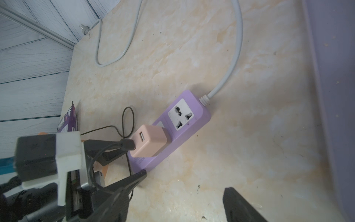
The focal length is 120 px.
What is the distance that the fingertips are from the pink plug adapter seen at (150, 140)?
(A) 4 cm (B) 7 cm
(B)
